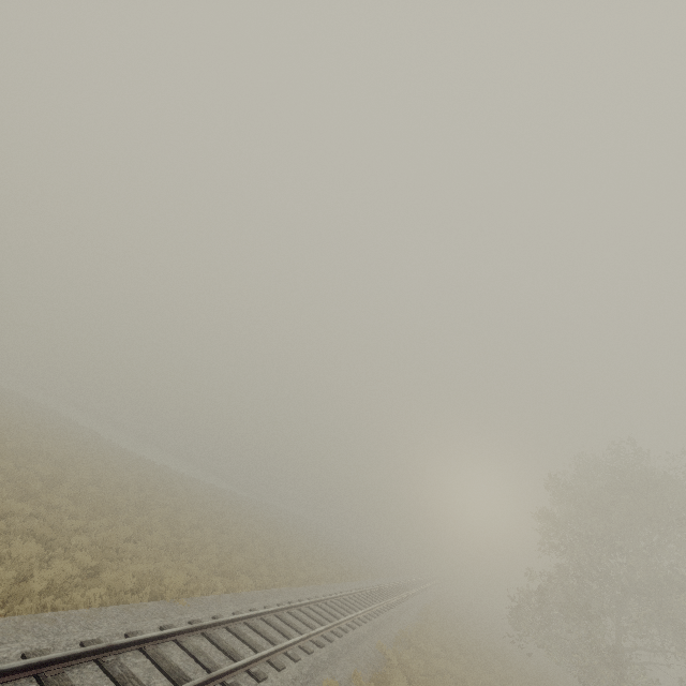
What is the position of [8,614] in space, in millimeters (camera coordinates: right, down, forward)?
(-7011, 5688, 7180)

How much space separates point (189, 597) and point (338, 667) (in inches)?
213

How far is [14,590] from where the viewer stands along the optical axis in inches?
297

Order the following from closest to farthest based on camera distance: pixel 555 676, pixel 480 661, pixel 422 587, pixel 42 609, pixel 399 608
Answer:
pixel 42 609 < pixel 480 661 < pixel 399 608 < pixel 555 676 < pixel 422 587

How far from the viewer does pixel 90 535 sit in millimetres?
13156

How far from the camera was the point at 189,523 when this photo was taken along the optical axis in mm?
20016

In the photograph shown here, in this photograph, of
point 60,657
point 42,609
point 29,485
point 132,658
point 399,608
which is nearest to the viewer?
point 60,657

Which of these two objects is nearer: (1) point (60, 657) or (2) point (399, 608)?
(1) point (60, 657)

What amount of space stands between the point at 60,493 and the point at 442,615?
106 ft

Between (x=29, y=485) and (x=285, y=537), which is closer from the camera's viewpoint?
(x=29, y=485)

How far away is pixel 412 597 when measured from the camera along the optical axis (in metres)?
31.5

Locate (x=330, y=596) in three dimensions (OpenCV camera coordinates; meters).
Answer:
(-0.63, 12.97, 17.55)

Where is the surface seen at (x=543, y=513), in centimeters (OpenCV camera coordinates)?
(1516, 1290, 2588)

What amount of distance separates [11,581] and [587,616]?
2890cm

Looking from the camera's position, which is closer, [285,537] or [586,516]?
[586,516]

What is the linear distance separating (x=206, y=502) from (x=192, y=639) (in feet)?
81.4

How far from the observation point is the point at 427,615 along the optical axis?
90.0 ft

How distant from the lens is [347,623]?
15.3m

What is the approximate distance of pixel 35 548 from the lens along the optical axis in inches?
378

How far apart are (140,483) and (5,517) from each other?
15.2 metres
